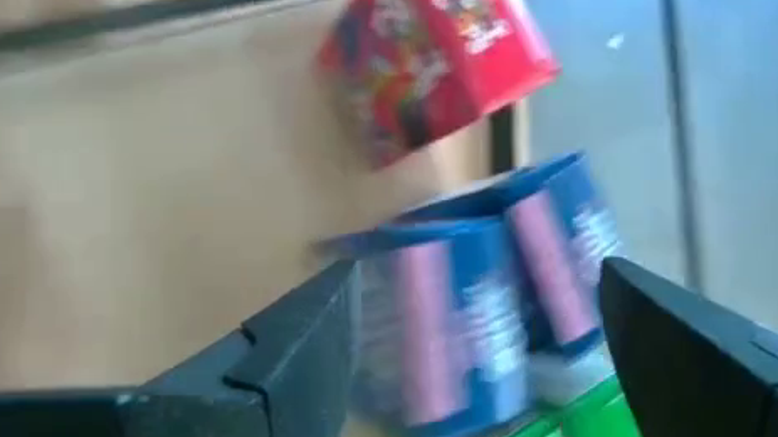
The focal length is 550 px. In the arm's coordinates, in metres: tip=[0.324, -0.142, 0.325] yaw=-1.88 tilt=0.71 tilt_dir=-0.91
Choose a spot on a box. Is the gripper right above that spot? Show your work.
Box: at (434, 52)
Going straight down, the gripper lands at: (293, 291)
Error right in the image ≈ 0.023 m
Error up in the image ≈ 0.085 m
Image right, in the arm's axes = (cos(yaw), sin(yaw)) = (cos(-1.88), sin(-1.88)) = (-0.304, -0.953)
Image up, in the arm's axes = (-sin(yaw), cos(yaw)) = (0.953, -0.304)
Move = error right · image right + error up · image up = 0.023 · (-0.304, -0.953) + 0.085 · (0.953, -0.304) = (0.074, -0.048) m
Goal = tip + move = (0.324, -0.142) + (0.074, -0.048) = (0.398, -0.190) m
Length of the move = √(0.074² + (-0.048)²) = 0.088 m
Lined up (within 0.02 m)? 0.088 ≥ 0.02, so no
